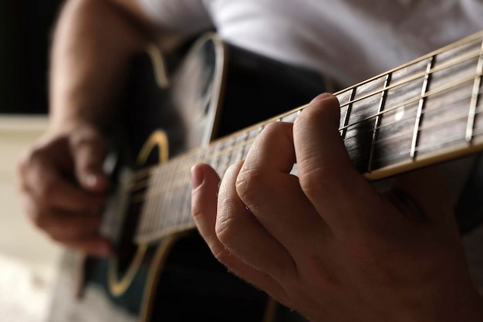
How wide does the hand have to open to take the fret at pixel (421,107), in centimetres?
0.2 centimetres
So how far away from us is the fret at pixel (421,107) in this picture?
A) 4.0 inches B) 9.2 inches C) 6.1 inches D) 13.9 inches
D)
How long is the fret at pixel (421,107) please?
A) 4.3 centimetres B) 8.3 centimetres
A)
